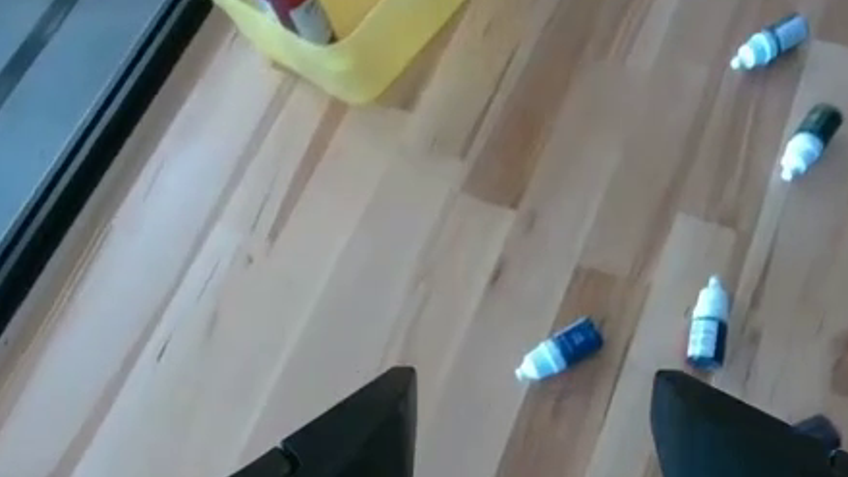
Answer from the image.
1. If the fingertips moved straight toward the yellow tray @ (352,66) and could travel 0.17 meters, would they fall short of it? (yes/no)
Yes.
2. which direction does the white-capped bottle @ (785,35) need to be dragged to reach the yellow tray @ (352,66), right or left?
Left.
3. Would 0.58 meters of travel straight ahead put the fingertips short of the white-capped bottle? (yes/no)
No.
